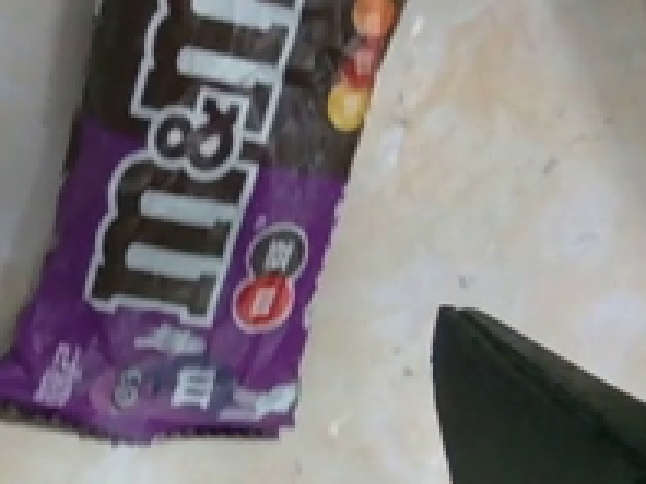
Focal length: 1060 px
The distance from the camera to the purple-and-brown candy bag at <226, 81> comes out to 16.9 centimeters.
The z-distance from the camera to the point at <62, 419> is 18.9 centimeters.
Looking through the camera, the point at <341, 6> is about 17.3 centimeters away.
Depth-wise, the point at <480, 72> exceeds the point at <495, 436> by 7.8 centimeters.
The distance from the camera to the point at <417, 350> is 22.8 centimeters.
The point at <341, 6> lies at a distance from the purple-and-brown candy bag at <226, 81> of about 2.2 centimeters.
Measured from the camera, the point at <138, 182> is 17.1 centimeters away.
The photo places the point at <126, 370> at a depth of 18.4 centimeters.
